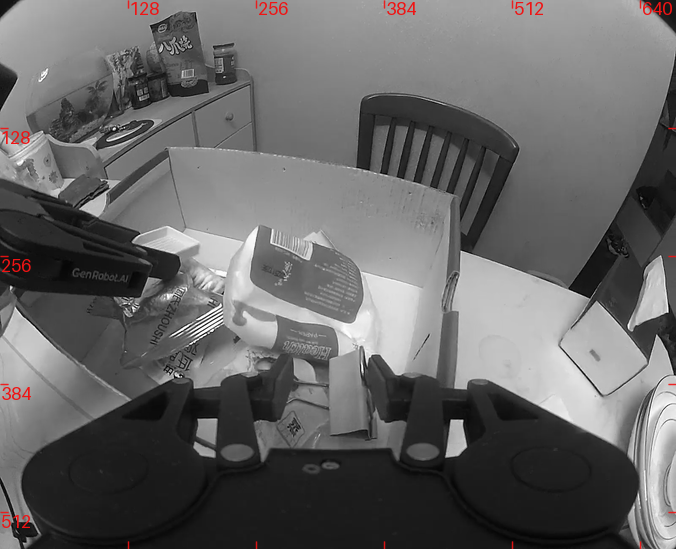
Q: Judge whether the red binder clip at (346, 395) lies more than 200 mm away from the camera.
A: no
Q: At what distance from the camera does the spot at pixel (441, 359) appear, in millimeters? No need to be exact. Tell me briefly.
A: Roughly 135 mm from the viewpoint.
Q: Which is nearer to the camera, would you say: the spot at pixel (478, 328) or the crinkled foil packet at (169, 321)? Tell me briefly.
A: Going with the crinkled foil packet at (169, 321).
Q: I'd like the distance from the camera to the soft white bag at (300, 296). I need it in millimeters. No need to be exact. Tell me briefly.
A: Roughly 214 mm.
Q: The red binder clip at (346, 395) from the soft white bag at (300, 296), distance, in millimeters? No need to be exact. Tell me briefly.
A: I get 85 mm.
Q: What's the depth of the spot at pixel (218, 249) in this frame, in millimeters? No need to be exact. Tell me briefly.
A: Depth: 318 mm.
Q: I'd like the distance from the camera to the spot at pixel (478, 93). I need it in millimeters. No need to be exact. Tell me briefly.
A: Approximately 671 mm.
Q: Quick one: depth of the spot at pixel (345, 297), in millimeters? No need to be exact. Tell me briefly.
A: Its depth is about 231 mm.
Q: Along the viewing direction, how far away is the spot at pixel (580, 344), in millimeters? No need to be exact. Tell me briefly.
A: Roughly 236 mm from the viewpoint.
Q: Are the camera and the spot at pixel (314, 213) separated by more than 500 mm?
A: no
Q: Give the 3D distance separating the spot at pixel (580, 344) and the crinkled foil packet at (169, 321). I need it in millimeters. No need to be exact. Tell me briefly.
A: Just about 359 mm.
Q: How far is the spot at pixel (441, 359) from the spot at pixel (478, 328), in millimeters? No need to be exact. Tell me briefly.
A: ~164 mm
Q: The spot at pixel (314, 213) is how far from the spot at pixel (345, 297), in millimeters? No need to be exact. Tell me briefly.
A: Close to 89 mm.
